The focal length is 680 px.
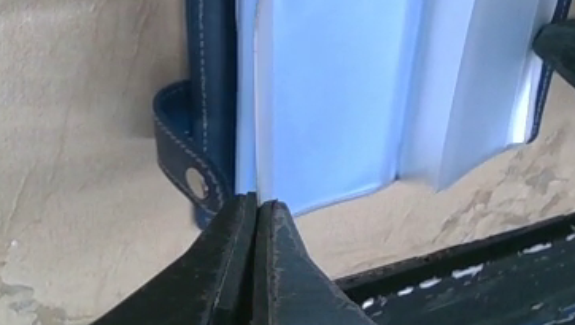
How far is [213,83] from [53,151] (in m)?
0.053

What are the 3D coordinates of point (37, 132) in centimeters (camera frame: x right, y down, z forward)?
(-7.5, -0.9, 20.4)

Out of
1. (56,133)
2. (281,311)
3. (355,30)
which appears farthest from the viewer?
(355,30)

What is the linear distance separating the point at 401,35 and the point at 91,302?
0.147m

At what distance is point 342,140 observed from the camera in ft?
0.842

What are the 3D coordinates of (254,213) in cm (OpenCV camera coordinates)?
(-0.6, 0.9, 13.0)

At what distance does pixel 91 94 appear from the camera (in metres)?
0.205

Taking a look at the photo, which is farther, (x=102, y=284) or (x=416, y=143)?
(x=416, y=143)

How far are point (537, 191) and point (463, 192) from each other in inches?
1.96

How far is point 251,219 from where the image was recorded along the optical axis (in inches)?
4.94

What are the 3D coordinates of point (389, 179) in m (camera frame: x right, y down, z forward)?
(0.042, 0.007, 0.283)

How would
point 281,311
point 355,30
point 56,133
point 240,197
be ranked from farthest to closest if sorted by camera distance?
1. point 355,30
2. point 56,133
3. point 240,197
4. point 281,311

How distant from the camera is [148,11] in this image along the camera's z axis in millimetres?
198

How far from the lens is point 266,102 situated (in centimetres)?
22.7

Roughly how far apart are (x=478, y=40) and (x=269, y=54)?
88 millimetres

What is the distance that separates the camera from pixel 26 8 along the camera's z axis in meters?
0.182

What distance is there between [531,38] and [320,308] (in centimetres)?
21.7

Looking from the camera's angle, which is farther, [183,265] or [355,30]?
[355,30]

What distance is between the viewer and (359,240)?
0.298 meters

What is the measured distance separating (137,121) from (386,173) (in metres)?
0.109

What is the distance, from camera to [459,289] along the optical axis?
1.134 feet

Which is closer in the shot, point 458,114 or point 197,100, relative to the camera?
point 197,100

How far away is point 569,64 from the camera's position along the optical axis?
0.262m
